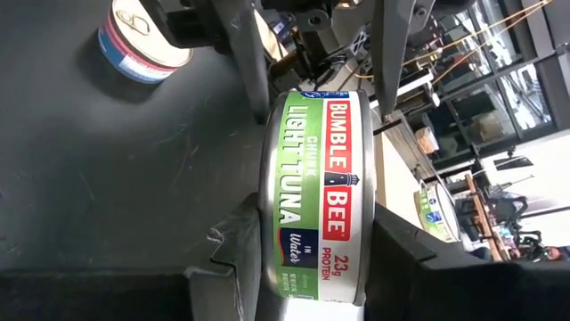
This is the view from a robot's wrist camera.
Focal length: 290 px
Measured from the camera, the point at x=533, y=95 is 3.7 m away.
Seen from the camera, the point at x=497, y=25 lies at a depth of 3.5 m.
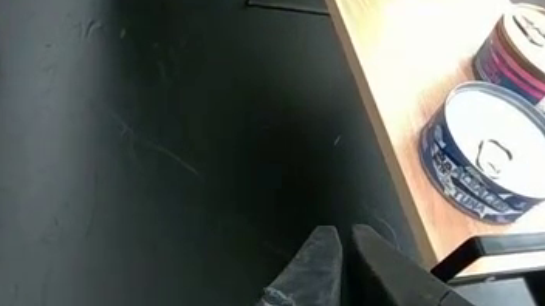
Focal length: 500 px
Measured from the camera, the point at x=418, y=74 is 0.4 m away.
Seen from the camera, the point at x=307, y=116 lies at a depth of 0.5 m.
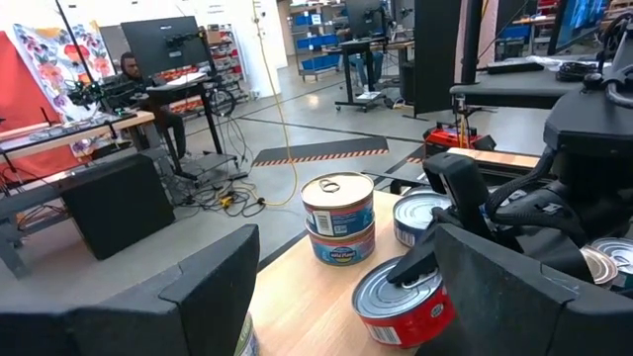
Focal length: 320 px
Measured from the camera, the point at x=510, y=50 is 4.2 m away.
Seen from the camera, the point at x=162, y=19 lies at a depth of 2.7 m.
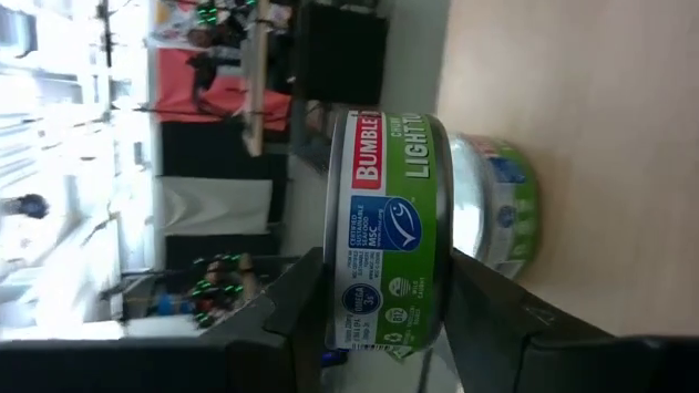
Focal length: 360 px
Measured from the camera, the point at x=62, y=307 is 3.8 m away.
Seen from the camera, the point at x=181, y=241 lies at a depth of 4.7 m.
